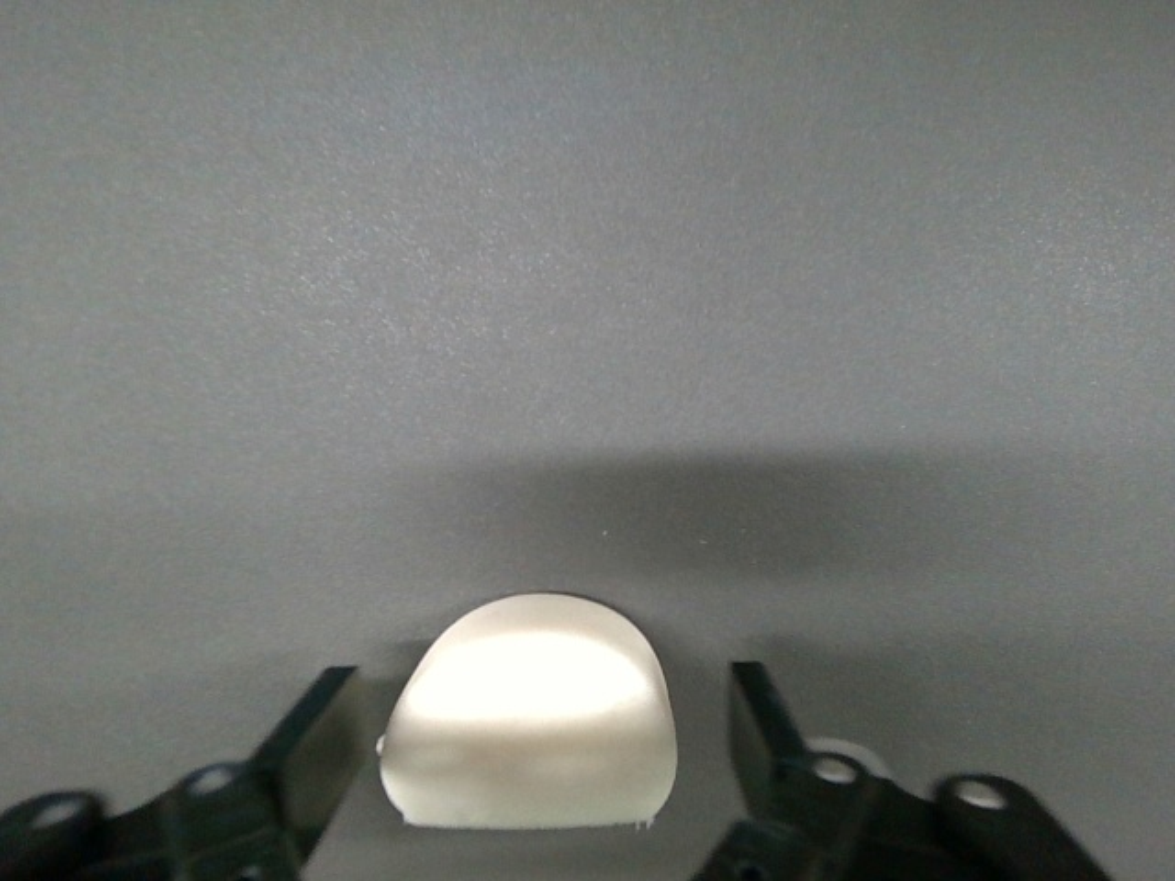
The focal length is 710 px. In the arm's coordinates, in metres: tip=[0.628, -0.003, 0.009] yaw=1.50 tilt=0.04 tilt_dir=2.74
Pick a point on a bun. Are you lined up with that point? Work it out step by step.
Bun: at (535, 736)
Spot straight below the gripper: (548, 717)
Offset right in the image ≈ -0.002 m
Offset up in the image ≈ 0.003 m
Image right, in the arm's axes = (cos(yaw), sin(yaw)) = (cos(1.50), sin(1.50)) = (0.071, 0.997)
Image up, in the arm's axes = (-sin(yaw), cos(yaw)) = (-0.997, 0.071)
Move = offset right × image right + offset up × image up = -0.002 × (0.071, 0.997) + 0.003 × (-0.997, 0.071) = (-0.003, -0.002) m
New position = tip + move = (0.628, -0.003) + (-0.003, -0.002) = (0.625, -0.005) m
Distance to move = √((-0.003)² + (-0.002)²) = 0.004 m
Lined up (within 0.02 m)? 0.004 < 0.02, so yes
